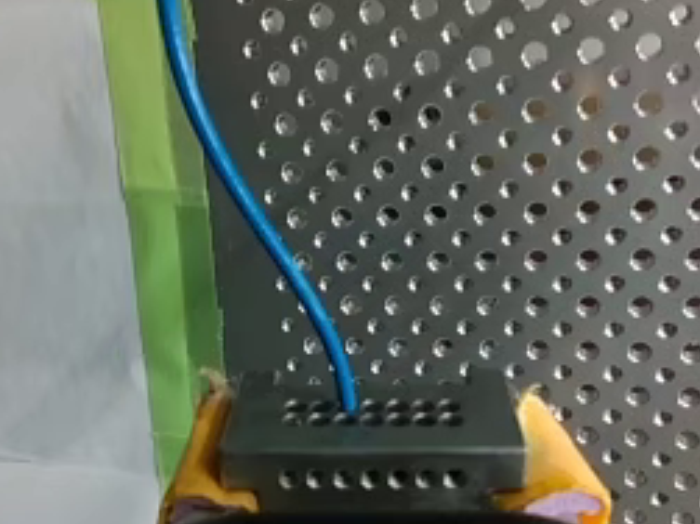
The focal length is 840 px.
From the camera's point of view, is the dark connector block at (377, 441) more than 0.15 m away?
No.
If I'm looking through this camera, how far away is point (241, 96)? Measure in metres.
Approximately 0.349 m.
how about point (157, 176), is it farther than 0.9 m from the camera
No.
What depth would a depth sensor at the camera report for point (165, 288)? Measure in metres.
Approximately 0.389 m.
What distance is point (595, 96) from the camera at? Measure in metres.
Approximately 0.314 m.
